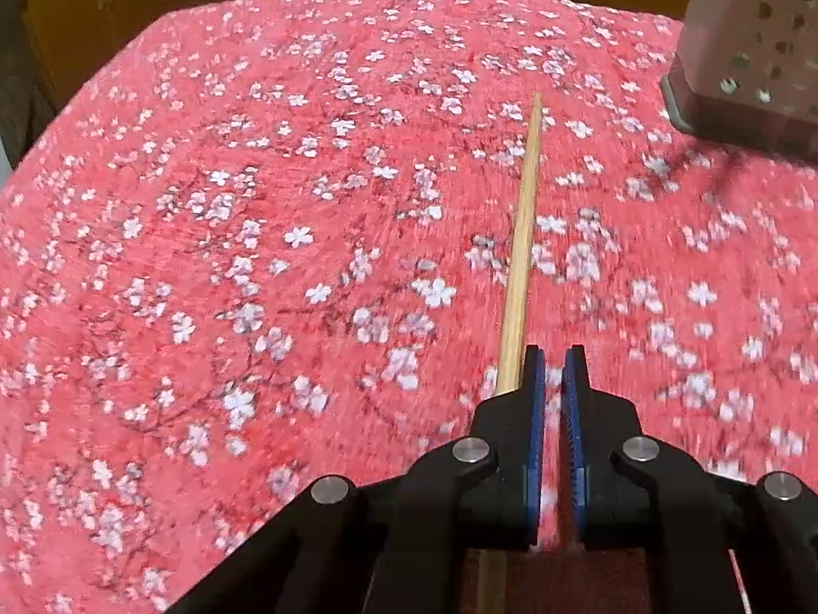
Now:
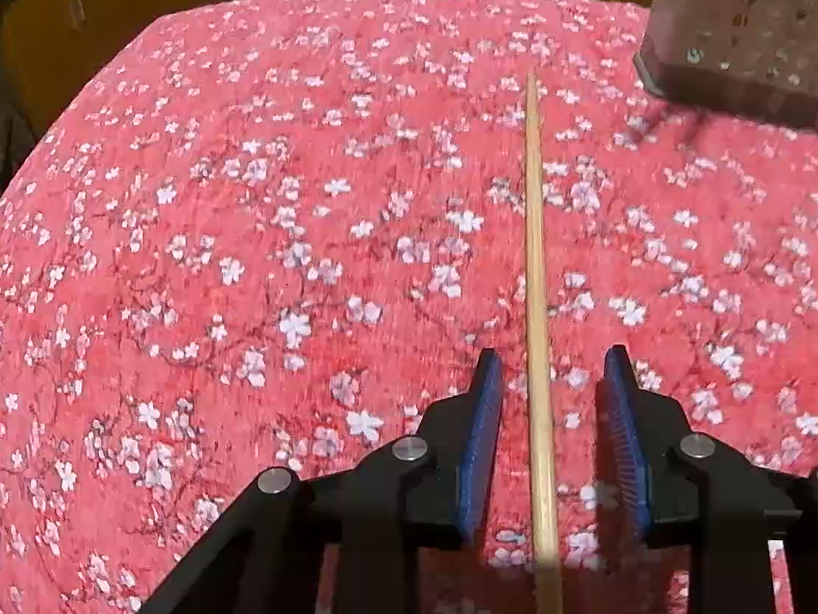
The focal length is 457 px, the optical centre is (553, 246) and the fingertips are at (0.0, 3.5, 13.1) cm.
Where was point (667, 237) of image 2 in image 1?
[677, 320]
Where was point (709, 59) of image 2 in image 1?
[745, 91]
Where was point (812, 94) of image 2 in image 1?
out of view
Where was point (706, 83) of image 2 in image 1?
[741, 118]
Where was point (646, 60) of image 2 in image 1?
[674, 85]
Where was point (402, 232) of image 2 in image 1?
[360, 301]
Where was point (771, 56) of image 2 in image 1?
[817, 90]
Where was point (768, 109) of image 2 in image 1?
[810, 148]
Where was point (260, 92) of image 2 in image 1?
[240, 110]
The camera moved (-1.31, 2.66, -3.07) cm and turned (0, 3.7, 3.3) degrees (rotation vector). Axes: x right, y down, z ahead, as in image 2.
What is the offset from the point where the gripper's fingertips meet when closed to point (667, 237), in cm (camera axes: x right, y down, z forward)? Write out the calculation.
In image 1: (677, 320)
Lens distortion: small
With the camera's turn undone = (677, 320) rotated by (0, -3.7, -3.3) degrees = (650, 313)
Shift in y = 313 − 237 = 76 px
Pixels from centre = 313 − 246 = 67 px
Depth = (focal length × move down − pixels from centre × move ahead) ÷ shift = (457 × 2.66 − 67 × (-3.07)) ÷ 76 = (1215.62 − (-205.69)) ÷ 76 = 1421.31 ÷ 76 = 18.7 cm
Right of the camera = (x − centre x) × depth ÷ focal length = (667 − 553) × 18.7 ÷ 457 = 4.7 cm
Down from the camera = (y − centre y) × depth ÷ focal length = (237 − 246) × 18.7 ÷ 457 = -0.4 cm
From the fingertips = (right, down, depth) − fingertips = (4.7, -0.4, 18.7) − (0.0, 3.5, 13.1) = (4.7, -3.9, 5.6) cm
Between the fingers? no
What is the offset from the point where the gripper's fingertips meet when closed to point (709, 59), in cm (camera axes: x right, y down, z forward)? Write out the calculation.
In image 1: (745, 91)
Lens distortion: too large to triangulate
Depth ≈ 23.8 cm
Right of the camera ≈ 9.0 cm
Down from the camera ≈ -10.8 cm
From the fingertips = (right, down, depth) − fingertips = (9.0, -10.8, 23.8) − (0.0, 3.5, 13.1) = (9.0, -14.3, 10.7) cm
Between the fingers? no
